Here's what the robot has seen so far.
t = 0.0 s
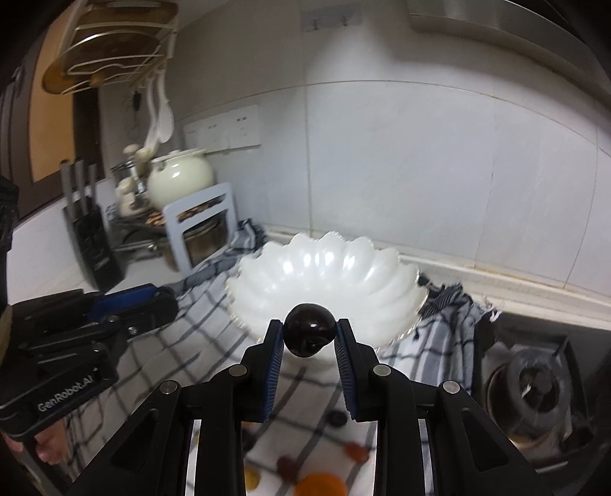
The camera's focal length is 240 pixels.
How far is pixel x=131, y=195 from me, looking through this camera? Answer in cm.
45.5 centimetres
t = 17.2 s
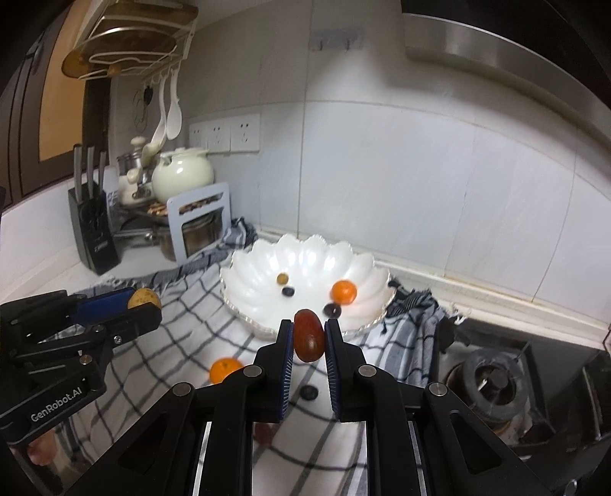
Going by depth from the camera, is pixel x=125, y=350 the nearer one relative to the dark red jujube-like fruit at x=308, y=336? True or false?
False
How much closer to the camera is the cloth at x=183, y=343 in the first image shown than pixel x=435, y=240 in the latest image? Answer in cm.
11.7 centimetres
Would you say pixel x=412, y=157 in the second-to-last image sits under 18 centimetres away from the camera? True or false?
False
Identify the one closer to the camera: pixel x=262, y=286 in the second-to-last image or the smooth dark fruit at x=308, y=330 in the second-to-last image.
The smooth dark fruit at x=308, y=330 in the second-to-last image
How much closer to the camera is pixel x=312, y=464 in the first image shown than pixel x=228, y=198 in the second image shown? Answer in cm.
38.6 centimetres
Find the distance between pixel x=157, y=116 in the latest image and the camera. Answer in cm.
46.8 centimetres
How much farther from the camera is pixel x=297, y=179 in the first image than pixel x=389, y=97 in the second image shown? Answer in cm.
11.7 centimetres
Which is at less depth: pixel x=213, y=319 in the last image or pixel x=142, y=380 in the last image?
Pixel x=142, y=380 in the last image
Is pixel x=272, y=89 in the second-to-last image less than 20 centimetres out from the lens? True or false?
False
